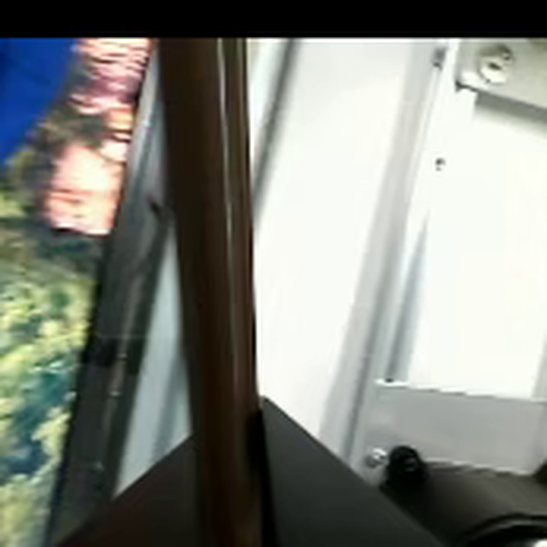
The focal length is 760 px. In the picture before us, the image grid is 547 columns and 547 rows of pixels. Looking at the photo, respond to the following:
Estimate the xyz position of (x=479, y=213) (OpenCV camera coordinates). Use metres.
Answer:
(0.113, -0.033, 0.427)

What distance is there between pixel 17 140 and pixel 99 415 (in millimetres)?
136

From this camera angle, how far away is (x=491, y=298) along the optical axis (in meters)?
0.436

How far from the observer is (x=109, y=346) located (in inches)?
14.29

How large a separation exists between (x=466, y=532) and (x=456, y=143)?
19.5 centimetres

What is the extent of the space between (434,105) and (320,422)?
0.174m

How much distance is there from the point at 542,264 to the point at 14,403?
0.300m

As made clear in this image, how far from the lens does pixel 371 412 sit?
398 millimetres

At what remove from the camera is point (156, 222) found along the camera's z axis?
366 millimetres

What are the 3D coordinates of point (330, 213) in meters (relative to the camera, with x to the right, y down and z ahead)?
(0.029, -0.031, 0.395)

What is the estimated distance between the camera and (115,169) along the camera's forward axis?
1.171 ft

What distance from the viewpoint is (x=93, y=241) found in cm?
35.6

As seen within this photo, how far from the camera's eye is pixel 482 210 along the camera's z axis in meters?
0.427

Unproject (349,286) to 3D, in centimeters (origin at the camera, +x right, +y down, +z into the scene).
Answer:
(4.0, 0.7, 40.2)

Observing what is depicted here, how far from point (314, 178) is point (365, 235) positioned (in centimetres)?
4.1

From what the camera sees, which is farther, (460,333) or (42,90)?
(460,333)

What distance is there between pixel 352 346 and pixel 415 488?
0.079 metres

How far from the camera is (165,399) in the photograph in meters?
0.375

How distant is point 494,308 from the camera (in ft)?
1.435
